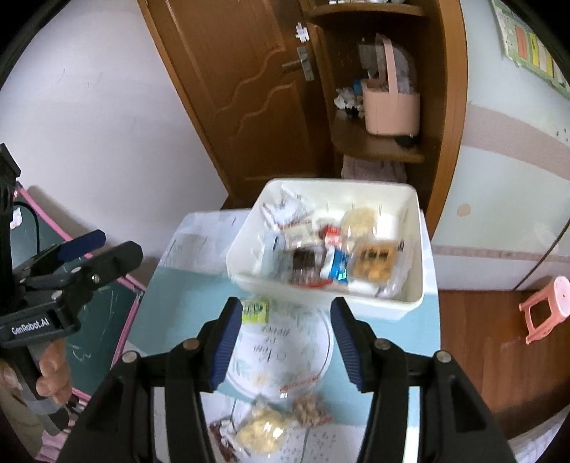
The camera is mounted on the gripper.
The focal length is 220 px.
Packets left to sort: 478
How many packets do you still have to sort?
478 packets

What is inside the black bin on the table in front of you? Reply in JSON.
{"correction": "the bin on the table is white, not black", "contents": "assorted packets"}

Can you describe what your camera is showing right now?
Black gripper fingers are over a light table with a white bin of assorted packets, more packets lie loose on the table, and a wooden door and shelf stand behind.

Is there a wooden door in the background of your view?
Yes, there is.

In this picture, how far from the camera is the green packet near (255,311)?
36.8 centimeters

